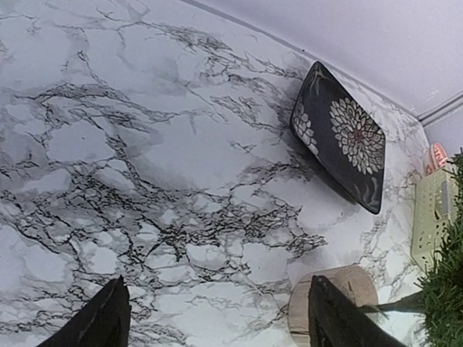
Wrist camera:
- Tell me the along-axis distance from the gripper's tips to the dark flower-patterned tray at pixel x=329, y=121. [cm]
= 34
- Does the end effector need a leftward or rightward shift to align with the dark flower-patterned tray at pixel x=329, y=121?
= right
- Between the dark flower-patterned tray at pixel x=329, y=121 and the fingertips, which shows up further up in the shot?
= the dark flower-patterned tray at pixel x=329, y=121
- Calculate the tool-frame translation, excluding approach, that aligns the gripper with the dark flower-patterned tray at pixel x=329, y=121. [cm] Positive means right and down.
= [17, 7]
